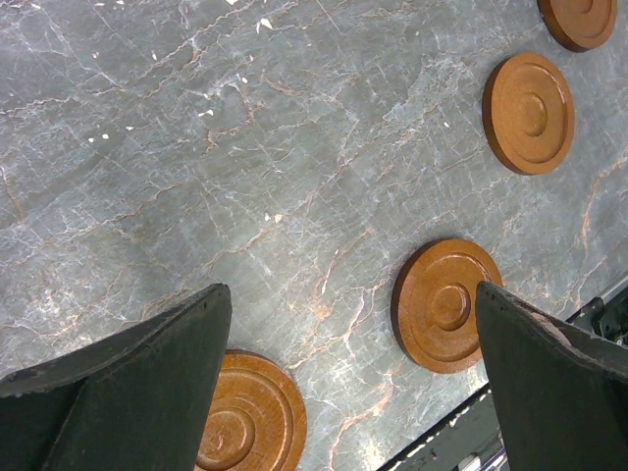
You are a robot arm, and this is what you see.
Question: Which of these two is further from the camera: pixel (295,184), pixel (532,31)?
Answer: pixel (532,31)

Question: Is it pixel (88,126) or pixel (494,32) that's farther from the camera?
Answer: pixel (494,32)

Question: What's the z-distance of pixel (416,148) from the camera, in cm? Leave out the unit.
Answer: 33.0

Question: In this picture, how far from the camera is pixel (104,120), in cm? Leave out the unit.
Answer: 25.2

Question: What's the z-distance of pixel (564,104) from the camera, in cm? Leave out the unit.
Answer: 37.9

Question: Please determine how far apart pixel (88,126) and pixel (416,148) are. [cm] Leave out the unit.
Answer: 22.2

